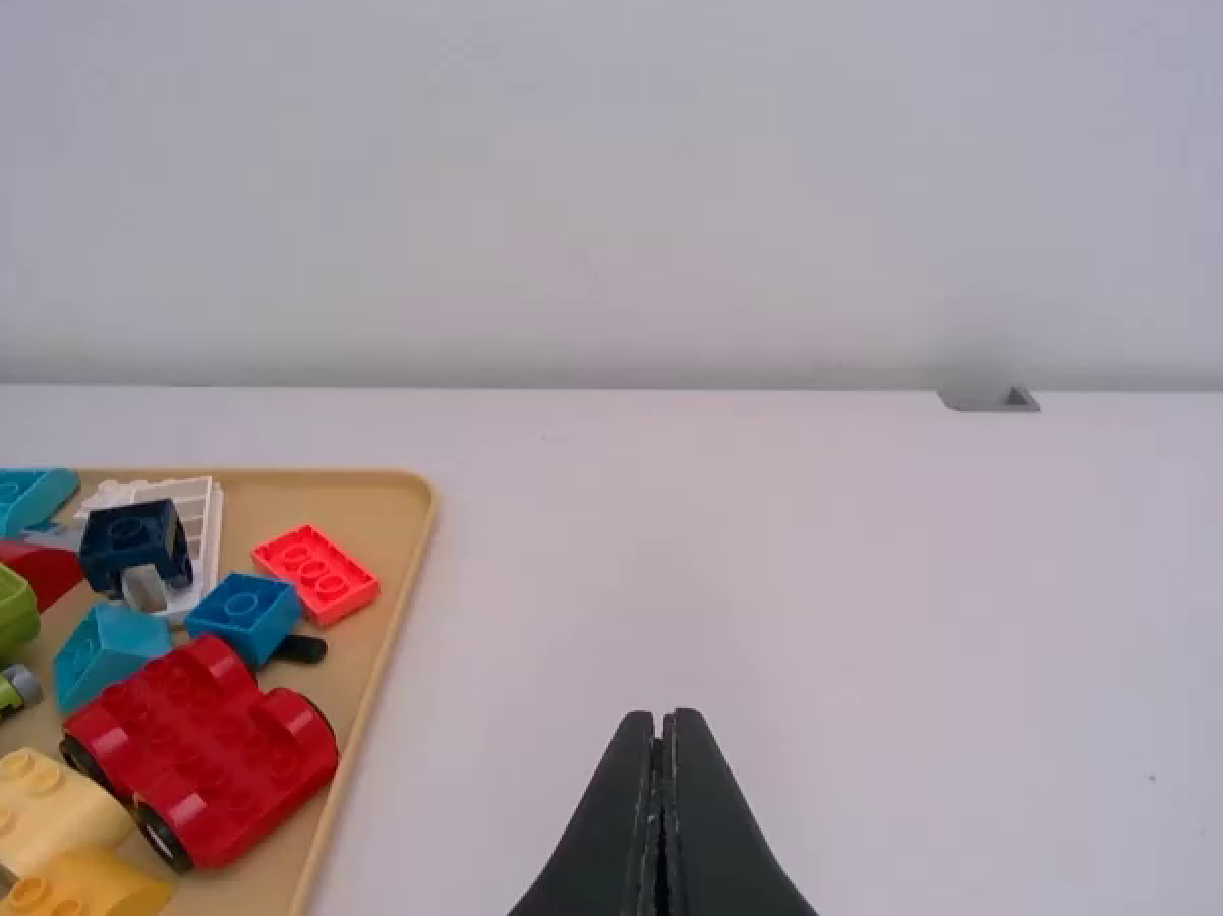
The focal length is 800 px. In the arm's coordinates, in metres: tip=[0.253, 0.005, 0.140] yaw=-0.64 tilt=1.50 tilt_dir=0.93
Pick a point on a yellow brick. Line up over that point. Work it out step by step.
Yellow brick: pixel (86, 898)
Going straight down, the gripper lands: below the picture
Gap right in the picture: about -0.171 m
Gap up in the picture: about 0.075 m
Picture right, in the arm's axes = (cos(yaw), sin(yaw)) = (cos(-0.64), sin(-0.64)) = (0.802, -0.597)
Picture up, in the arm's axes = (-sin(yaw), cos(yaw)) = (0.597, 0.802)
Move = gap right * picture right + gap up * picture up = -0.171 * (0.802, -0.597) + 0.075 * (0.597, 0.802) = (-0.092, 0.162) m
Target = tip + move = (0.253, 0.005) + (-0.092, 0.162) = (0.161, 0.167) m
Distance to move = sqrt((-0.092)^2 + 0.162^2) = 0.186 m
Lined up before moving (within 0.02 m)? 0.186 >= 0.02, so no
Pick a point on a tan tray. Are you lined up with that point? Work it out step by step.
Tan tray: pixel (373, 654)
Going straight down, the gripper lands: below the picture
Gap right in the picture: about -0.123 m
Gap up in the picture: about 0.195 m
Picture right, in the arm's axes = (cos(yaw), sin(yaw)) = (cos(-0.64), sin(-0.64)) = (0.802, -0.597)
Picture up, in the arm's axes = (-sin(yaw), cos(yaw)) = (0.597, 0.802)
Move = gap right * picture right + gap up * picture up = -0.123 * (0.802, -0.597) + 0.195 * (0.597, 0.802) = (0.018, 0.230) m
Target = tip + move = (0.253, 0.005) + (0.018, 0.230) = (0.271, 0.235) m
Distance to move = sqrt(0.018^2 + 0.230^2) = 0.231 m
Lined up (within 0.02 m)? 0.231 >= 0.02, so no
